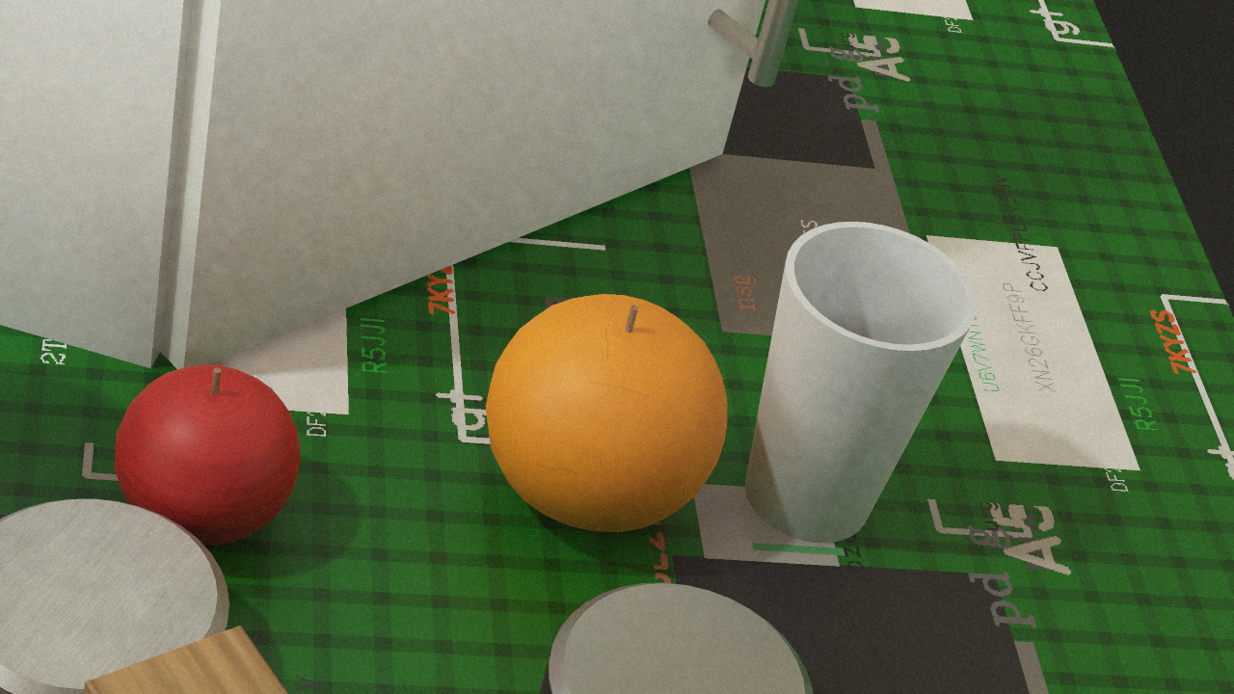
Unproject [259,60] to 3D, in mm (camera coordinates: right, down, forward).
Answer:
(-116, -93, 767)

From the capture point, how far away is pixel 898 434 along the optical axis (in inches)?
31.83

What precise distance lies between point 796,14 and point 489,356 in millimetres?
301

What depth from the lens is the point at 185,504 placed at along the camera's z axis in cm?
75.3

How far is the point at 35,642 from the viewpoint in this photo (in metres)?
0.698

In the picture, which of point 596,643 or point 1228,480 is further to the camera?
point 1228,480

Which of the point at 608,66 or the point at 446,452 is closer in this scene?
the point at 446,452

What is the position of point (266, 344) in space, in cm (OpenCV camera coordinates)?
(-12.8, -0.1, 86.5)

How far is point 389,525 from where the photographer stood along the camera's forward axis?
81.0 cm

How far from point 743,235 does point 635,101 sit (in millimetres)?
77

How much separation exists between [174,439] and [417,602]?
99mm

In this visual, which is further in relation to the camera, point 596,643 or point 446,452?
point 446,452

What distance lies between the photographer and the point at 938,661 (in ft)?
2.664

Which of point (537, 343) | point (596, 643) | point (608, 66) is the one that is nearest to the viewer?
point (596, 643)

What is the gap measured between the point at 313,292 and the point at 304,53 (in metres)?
0.114

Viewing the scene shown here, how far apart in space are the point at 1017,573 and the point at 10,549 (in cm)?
35.5

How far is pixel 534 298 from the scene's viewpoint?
915 mm

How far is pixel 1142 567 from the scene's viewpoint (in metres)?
0.868

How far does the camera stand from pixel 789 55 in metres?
1.077

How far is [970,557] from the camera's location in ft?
2.801

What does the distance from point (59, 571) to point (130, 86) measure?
16.0cm

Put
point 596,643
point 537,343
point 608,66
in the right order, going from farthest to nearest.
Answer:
point 608,66
point 537,343
point 596,643

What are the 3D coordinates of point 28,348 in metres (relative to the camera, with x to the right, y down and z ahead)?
(-0.209, 0.001, 0.840)
